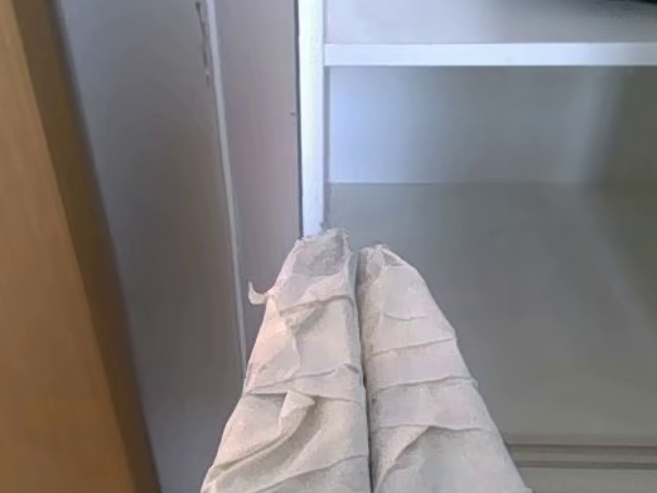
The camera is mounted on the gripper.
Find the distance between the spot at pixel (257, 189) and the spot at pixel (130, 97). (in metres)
0.111 meters
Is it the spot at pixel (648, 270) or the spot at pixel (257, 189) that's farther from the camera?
the spot at pixel (648, 270)
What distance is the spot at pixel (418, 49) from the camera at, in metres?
0.651 meters
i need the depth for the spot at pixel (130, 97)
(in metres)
0.522 meters
